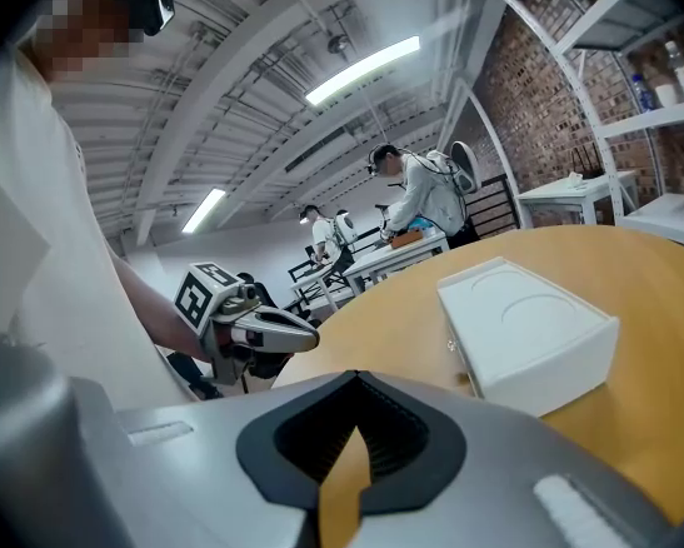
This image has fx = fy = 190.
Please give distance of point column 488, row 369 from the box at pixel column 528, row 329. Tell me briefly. Looks like 6.2 cm.
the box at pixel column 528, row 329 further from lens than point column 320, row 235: No.
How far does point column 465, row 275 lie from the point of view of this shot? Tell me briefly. Looks like 27.5 cm.
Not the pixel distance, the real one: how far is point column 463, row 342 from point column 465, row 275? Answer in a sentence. I'd say 16.0 cm.
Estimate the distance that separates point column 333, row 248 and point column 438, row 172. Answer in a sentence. My estimate is 171.0 cm.
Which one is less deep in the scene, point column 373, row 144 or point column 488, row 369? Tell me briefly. Looks like point column 488, row 369.
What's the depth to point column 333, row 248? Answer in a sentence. It's 258.9 cm away.
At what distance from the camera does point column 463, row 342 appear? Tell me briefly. Close to 15.8 cm.
